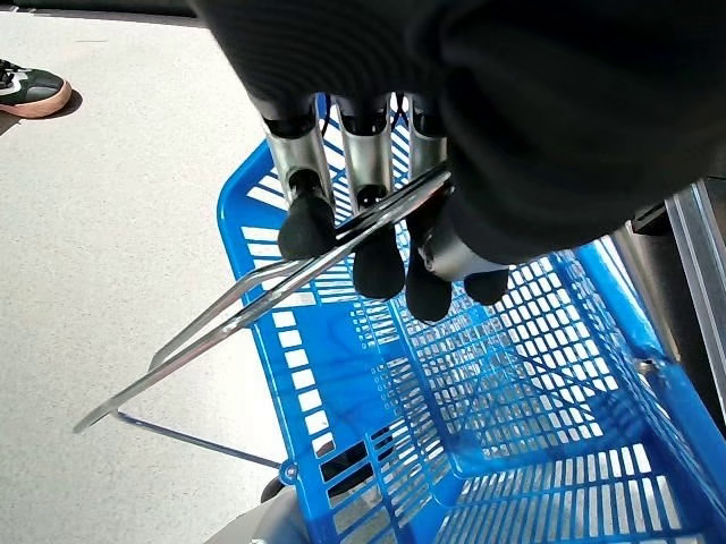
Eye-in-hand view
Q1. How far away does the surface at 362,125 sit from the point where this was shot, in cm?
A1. 12

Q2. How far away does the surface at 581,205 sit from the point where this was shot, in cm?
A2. 6

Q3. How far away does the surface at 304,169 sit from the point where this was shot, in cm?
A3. 12

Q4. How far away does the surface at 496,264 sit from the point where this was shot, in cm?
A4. 10

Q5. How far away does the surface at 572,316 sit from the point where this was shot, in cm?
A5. 36

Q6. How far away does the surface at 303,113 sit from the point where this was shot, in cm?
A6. 10

